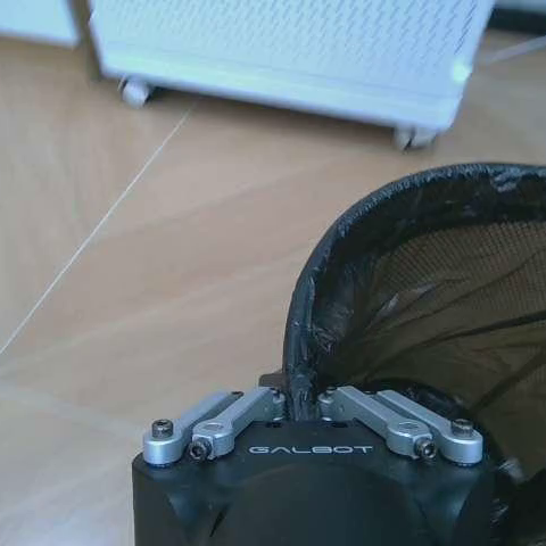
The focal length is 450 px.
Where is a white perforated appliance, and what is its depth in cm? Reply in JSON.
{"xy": [374, 61], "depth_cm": 58.6}
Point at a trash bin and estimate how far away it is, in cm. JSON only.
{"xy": [470, 289], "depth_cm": 24.8}
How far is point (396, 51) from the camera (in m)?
0.569
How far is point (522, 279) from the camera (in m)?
0.242
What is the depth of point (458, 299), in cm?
25.0
